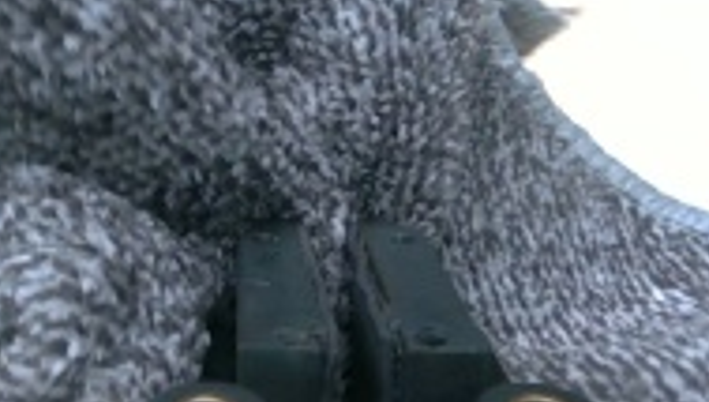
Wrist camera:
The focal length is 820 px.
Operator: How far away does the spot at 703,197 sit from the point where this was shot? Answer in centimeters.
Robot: I'd estimate 20.9 cm.
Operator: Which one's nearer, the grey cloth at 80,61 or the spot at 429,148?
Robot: the grey cloth at 80,61
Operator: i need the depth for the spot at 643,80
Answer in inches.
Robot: About 9.2 in.
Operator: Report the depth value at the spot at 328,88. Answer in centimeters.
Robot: Close to 10.7 cm.
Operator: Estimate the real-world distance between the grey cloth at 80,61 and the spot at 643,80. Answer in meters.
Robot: It comes to 0.182 m.
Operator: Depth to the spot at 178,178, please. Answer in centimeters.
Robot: It's roughly 9.6 cm from the lens.
